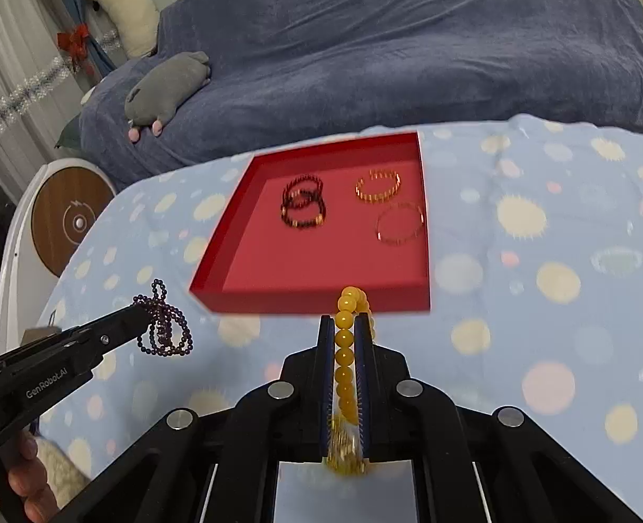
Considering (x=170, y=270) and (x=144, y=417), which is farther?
(x=170, y=270)

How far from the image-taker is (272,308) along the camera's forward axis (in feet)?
1.051

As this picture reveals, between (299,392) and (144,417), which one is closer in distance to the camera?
(299,392)

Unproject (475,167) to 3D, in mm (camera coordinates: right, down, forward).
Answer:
(202, -123, 384)

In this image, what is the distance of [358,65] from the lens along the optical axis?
0.846 meters

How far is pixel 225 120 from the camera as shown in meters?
0.966

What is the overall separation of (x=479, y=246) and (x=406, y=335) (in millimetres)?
123

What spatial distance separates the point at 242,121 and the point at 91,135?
0.728m

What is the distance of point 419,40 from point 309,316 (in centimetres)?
101.6

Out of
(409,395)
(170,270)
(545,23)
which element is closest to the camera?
(409,395)

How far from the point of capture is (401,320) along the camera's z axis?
28.7cm

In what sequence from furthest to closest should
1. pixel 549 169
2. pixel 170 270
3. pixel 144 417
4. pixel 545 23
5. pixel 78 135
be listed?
pixel 78 135, pixel 545 23, pixel 170 270, pixel 549 169, pixel 144 417

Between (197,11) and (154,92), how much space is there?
59.4cm

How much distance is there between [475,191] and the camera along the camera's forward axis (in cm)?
35.8

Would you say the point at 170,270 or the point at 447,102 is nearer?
the point at 170,270

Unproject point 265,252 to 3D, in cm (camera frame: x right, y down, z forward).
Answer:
(-6.8, -1.1, 39.8)

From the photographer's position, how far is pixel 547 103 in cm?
68.2

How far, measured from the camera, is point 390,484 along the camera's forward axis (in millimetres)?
201

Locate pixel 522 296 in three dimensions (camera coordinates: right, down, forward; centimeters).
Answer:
(18.3, 3.5, 25.8)

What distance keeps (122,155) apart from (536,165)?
1354 millimetres

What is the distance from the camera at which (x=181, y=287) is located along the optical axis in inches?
15.98

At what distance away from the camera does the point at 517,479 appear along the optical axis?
0.043 metres

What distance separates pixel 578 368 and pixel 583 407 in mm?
35
